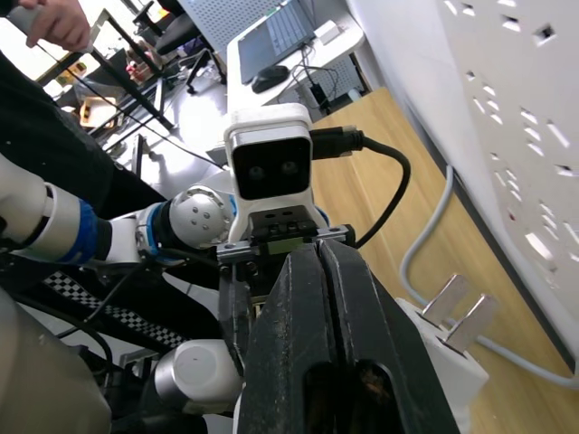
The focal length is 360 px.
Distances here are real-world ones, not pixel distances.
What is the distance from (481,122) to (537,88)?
0.056 m

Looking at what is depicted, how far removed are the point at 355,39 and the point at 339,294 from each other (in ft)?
2.802

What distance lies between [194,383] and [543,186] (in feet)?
1.466

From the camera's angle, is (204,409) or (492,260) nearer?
(492,260)

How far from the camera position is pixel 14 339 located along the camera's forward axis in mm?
234

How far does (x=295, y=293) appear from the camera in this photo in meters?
0.071

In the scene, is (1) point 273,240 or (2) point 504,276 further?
(2) point 504,276

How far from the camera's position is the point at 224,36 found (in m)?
1.298

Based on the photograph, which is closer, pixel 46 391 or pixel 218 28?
pixel 46 391

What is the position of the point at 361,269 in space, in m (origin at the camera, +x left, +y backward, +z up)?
(-0.015, -0.078, -0.012)

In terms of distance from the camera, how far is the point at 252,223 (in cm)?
19.6

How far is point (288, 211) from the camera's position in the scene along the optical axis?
204 millimetres

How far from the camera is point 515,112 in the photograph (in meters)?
0.125

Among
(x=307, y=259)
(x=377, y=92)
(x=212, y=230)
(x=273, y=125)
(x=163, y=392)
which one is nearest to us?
(x=307, y=259)

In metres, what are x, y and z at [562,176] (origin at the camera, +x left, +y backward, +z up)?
(-0.089, -0.116, 0.012)

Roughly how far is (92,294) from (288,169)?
2.124 feet

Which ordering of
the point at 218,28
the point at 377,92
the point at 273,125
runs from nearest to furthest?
the point at 273,125, the point at 377,92, the point at 218,28

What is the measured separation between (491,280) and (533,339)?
6.3cm

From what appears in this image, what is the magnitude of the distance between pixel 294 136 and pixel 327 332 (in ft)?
0.426

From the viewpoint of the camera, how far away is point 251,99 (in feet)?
2.938

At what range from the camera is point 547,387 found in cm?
28.5

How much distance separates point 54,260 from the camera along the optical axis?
298mm

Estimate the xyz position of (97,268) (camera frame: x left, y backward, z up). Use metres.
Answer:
(0.184, -0.332, -0.052)
